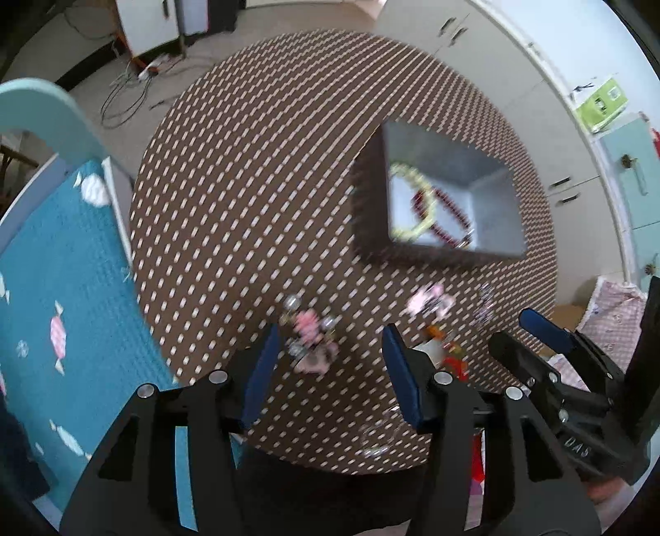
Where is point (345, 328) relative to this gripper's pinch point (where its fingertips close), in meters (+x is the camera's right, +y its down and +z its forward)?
(0.012, 0.015, 0.066)

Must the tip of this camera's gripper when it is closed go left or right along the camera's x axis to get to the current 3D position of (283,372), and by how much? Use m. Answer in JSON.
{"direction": "left", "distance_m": 0.036}

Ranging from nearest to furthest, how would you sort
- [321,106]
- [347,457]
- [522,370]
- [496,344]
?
[522,370] → [496,344] → [347,457] → [321,106]

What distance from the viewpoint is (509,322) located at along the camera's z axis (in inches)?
9.79

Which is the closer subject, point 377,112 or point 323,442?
point 323,442

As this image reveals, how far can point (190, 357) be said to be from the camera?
0.162 metres

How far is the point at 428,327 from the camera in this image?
21.4 centimetres

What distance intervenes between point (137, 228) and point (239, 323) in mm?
117

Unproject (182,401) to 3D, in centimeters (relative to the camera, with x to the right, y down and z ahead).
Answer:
(-4.9, 4.5, 6.4)

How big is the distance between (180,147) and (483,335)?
14.02 inches

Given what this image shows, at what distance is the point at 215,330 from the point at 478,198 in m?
0.284

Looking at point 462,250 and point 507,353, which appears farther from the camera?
point 462,250

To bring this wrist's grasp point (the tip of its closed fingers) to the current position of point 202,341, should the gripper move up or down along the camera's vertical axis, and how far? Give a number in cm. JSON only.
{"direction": "down", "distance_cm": 2.2}

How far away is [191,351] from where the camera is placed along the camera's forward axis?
0.537 feet

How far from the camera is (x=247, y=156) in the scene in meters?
0.195

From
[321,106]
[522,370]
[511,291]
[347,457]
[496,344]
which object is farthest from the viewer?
[511,291]

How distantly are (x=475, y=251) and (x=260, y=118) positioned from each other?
218 millimetres

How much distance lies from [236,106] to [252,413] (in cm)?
24.8

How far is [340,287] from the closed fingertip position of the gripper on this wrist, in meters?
0.074

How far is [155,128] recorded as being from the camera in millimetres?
799

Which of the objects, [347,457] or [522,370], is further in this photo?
[347,457]

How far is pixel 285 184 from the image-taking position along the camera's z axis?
200 millimetres

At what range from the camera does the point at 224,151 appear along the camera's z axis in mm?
190

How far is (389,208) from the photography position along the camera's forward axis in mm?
144

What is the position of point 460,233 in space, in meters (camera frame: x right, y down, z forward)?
(0.135, -0.033, 0.236)

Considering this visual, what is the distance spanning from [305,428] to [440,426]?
0.160 metres

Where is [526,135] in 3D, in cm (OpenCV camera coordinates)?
(74.4, -49.6, 64.9)
